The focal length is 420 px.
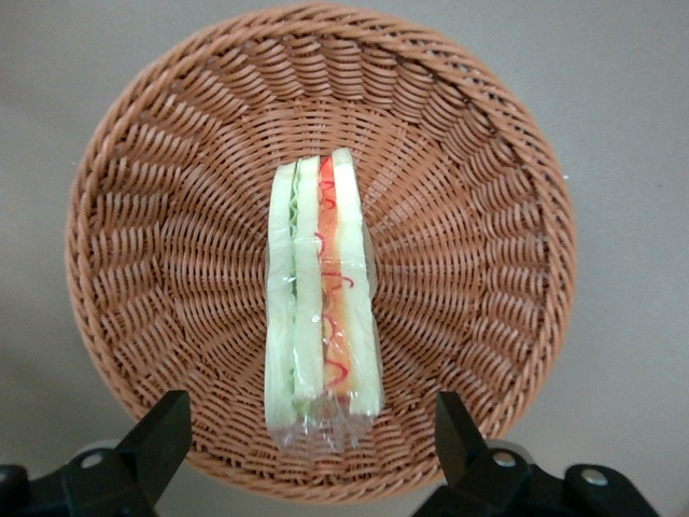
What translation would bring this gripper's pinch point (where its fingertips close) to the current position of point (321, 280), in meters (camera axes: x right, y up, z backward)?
(0.000, 0.045, -0.032)

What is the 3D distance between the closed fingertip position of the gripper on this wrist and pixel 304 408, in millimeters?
16

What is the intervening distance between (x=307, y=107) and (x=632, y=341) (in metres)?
0.278

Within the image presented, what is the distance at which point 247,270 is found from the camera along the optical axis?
0.282m

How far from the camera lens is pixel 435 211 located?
10.54 inches

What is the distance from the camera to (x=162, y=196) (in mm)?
272

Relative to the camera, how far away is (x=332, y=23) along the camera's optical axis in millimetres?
207

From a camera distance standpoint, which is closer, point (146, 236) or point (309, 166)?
point (309, 166)

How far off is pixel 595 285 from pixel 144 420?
0.288 metres

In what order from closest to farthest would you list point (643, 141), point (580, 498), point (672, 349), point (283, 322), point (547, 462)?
1. point (580, 498)
2. point (283, 322)
3. point (643, 141)
4. point (672, 349)
5. point (547, 462)

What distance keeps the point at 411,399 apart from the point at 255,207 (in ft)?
0.555

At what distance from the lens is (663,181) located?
27.2 cm

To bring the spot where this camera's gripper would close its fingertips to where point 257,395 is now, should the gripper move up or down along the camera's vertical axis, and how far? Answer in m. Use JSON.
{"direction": "down", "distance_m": 0.043}

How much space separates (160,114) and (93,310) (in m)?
0.123

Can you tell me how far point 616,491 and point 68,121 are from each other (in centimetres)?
34.1

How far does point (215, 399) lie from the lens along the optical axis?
11.52 inches

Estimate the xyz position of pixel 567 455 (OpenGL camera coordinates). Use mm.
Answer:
(169, -146, -318)

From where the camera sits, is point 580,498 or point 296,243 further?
point 296,243

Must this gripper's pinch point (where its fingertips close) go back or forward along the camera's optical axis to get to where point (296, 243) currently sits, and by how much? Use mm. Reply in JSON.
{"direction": "forward", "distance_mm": 43}

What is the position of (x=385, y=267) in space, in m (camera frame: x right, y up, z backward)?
(0.025, -0.002, -0.277)

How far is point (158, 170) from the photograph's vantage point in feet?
0.848

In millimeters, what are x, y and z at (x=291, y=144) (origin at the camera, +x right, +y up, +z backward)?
(-35, 75, -261)

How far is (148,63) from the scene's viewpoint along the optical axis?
268mm

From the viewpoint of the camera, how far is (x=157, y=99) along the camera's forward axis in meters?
0.227

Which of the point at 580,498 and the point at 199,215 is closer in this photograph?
the point at 580,498

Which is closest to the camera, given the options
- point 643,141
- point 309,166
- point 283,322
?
point 283,322

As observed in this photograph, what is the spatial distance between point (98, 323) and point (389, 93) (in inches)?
8.76
